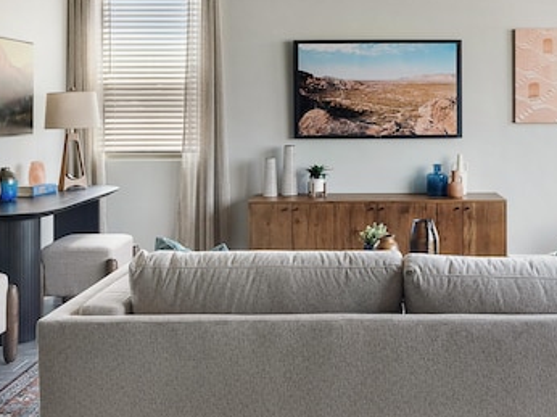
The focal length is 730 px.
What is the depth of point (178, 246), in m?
2.85
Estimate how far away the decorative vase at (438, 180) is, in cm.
582.4
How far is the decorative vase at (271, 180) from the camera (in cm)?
580.9
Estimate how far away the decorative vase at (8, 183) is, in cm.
439.5
